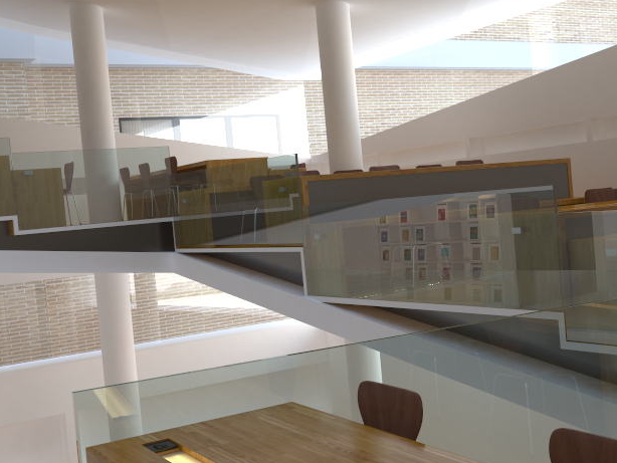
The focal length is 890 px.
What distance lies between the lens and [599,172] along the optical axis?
32.0 feet

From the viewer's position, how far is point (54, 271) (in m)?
9.21

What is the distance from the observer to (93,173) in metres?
9.38

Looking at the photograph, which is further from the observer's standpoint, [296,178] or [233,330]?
[233,330]

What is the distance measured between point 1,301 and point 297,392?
11028mm

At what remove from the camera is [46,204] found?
9.16 metres

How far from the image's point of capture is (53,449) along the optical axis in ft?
45.9

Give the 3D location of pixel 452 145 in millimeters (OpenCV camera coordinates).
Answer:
(2032, -1218, 12424)

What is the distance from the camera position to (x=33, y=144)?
1349 centimetres

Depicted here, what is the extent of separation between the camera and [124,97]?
47.2ft

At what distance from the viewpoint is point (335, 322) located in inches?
286

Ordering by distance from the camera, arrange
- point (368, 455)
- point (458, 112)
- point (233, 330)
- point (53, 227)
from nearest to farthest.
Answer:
point (368, 455) < point (53, 227) < point (458, 112) < point (233, 330)

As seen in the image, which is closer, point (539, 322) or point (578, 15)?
point (539, 322)

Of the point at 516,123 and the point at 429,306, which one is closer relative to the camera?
the point at 429,306

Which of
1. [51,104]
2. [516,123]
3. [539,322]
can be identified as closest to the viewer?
[539,322]

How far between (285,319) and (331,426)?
12791 millimetres

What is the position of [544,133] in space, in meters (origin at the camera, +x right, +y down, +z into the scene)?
(2.91, -1.22, 10.79)

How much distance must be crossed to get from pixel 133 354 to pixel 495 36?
21.0ft

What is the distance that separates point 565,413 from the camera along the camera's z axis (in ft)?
12.8

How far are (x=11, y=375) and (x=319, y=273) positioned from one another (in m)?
7.49

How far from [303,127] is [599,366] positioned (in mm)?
12223

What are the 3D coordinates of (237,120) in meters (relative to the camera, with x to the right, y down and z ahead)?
(-1.19, -1.90, 15.29)

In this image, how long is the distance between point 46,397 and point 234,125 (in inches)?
207
